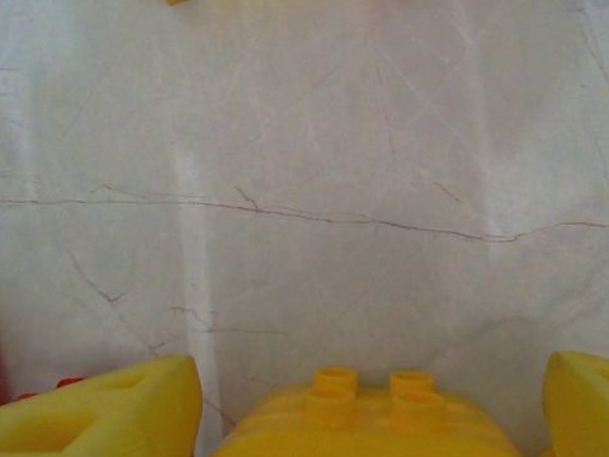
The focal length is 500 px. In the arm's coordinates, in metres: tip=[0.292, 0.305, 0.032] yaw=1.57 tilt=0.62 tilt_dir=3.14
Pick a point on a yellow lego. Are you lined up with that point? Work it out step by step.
Yellow lego: at (357, 444)
Going straight down, the gripper lands at: (371, 380)
Gap right in the image ≈ -0.003 m
Gap up in the image ≈ -0.005 m
Image right, in the arm's axes = (cos(yaw), sin(yaw)) = (cos(1.57), sin(1.57)) = (0.001, 1.000)
Image up, in the arm's axes = (-sin(yaw), cos(yaw)) = (-1.000, 0.001)
Move = gap right × image right + gap up × image up = -0.003 × (0.001, 1.000) + (-0.005) × (-1.000, 0.001) = (0.005, -0.003) m
Target = tip + move = (0.292, 0.305) + (0.005, -0.003) = (0.297, 0.302) m
Length of the move = √(0.005² + (-0.003)²) = 0.006 m
Lined up (within 0.02 m)? 0.006 < 0.02, so yes
